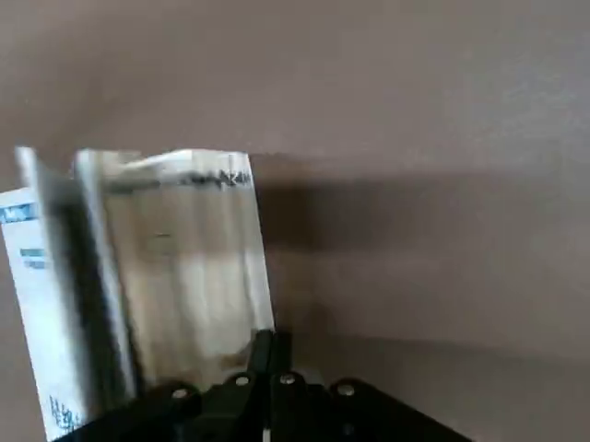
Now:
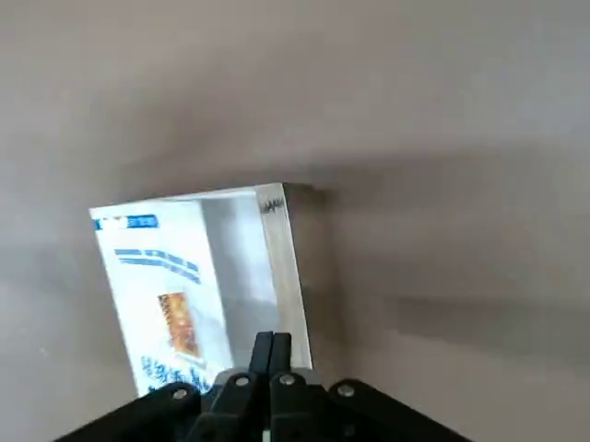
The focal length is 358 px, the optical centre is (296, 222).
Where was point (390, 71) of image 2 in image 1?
out of view
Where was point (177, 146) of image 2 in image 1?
[111, 110]
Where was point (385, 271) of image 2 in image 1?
[393, 274]
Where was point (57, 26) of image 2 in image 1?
out of view
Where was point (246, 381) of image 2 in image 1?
on the gripper
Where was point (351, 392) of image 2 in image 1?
on the gripper
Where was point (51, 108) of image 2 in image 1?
out of view
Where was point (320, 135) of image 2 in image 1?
[305, 85]
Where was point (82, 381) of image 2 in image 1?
out of view
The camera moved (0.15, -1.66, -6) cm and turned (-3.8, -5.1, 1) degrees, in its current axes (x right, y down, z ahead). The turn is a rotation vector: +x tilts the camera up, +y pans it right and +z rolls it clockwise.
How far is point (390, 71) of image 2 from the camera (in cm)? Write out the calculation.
Same point in image 1: out of view, so can't triangulate
Depth ≈ 17.5 cm
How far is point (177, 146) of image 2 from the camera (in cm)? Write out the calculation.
Same point in image 1: (111, 110)
Lens distortion: small
With the camera's turn undone = (111, 110) rotated by (3.8, 5.1, -1) degrees = (144, 92)
Disparity in y = 92 - 146 = -54 px
Pixels from centre = 92 - 222 = -130 px
Depth = (focal length × move down - pixels from centre × move ahead) / disparity = (358 × (-1.66) - (-130) × (-6)) / (-54) = (-594.28 - 780) / (-54) = -1374.28 / (-54) = 25.4 cm
